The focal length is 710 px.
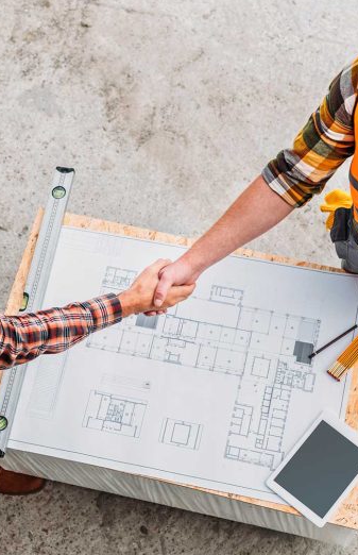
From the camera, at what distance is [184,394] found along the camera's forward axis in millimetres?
2175

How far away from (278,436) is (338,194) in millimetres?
862

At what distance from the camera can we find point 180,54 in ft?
11.4

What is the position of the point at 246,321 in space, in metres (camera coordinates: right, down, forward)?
(0.21, 0.14, 2.23)

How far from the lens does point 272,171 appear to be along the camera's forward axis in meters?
1.90

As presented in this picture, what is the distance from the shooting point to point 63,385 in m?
2.20

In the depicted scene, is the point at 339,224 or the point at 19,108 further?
the point at 19,108

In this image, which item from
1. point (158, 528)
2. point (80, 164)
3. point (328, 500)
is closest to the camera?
point (328, 500)

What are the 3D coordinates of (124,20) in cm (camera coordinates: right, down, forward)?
(-27, -128, 352)

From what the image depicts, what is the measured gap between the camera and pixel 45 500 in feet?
9.30

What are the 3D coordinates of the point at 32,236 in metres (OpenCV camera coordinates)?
(-0.49, -0.14, 2.38)

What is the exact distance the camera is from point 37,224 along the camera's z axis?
7.82 ft

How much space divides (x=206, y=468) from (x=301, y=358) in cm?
43

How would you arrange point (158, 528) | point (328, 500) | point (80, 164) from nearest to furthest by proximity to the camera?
1. point (328, 500)
2. point (158, 528)
3. point (80, 164)

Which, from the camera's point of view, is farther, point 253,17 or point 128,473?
point 253,17

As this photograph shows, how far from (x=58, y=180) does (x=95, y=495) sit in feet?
4.26

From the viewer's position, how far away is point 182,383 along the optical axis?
7.17 ft

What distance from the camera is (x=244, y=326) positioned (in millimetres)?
2230

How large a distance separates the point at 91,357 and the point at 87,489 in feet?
2.82

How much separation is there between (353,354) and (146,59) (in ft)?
6.47

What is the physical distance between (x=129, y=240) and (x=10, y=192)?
44.8 inches

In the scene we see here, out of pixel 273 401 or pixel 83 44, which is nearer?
pixel 273 401

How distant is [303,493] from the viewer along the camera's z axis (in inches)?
81.1
